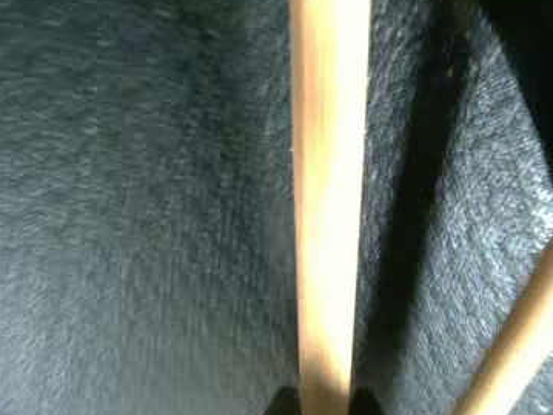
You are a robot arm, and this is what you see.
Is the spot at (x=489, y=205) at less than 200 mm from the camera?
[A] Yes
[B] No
[A]
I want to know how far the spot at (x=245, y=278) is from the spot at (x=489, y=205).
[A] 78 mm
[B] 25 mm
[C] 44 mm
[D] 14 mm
[C]
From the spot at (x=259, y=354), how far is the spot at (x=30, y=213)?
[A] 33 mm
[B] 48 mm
[B]
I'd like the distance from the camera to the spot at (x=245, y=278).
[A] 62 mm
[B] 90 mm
[B]
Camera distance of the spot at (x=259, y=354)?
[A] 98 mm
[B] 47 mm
[A]
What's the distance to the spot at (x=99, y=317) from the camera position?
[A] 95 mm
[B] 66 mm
[A]
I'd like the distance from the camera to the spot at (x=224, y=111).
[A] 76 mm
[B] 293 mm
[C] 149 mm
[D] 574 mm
[A]
